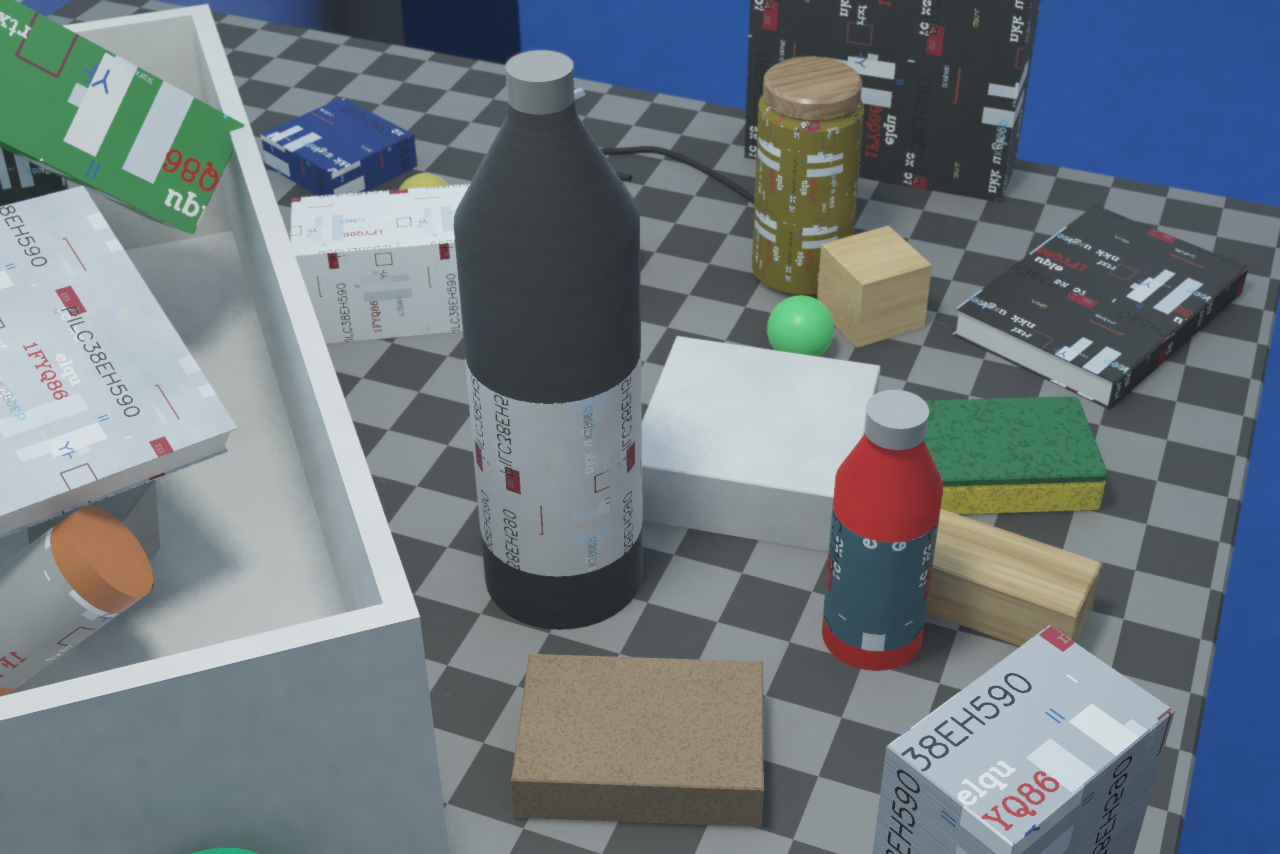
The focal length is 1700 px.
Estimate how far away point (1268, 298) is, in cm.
114.9
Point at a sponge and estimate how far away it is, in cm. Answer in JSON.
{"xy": [1015, 455], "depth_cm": 97.9}
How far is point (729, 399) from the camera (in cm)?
99.9
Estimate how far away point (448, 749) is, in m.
0.85
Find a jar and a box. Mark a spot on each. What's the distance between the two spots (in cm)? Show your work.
Jar: pixel (805, 169), depth: about 108.5 cm
Box: pixel (380, 262), depth: about 108.2 cm
Offset across the image: about 27.8 cm
Depth offset = 108.5 - 108.2 = 0.3 cm
Total distance = sqrt(offset across the image^2 + depth offset^2) = sqrt(27.8^2 + 0.3^2) = 27.8 cm
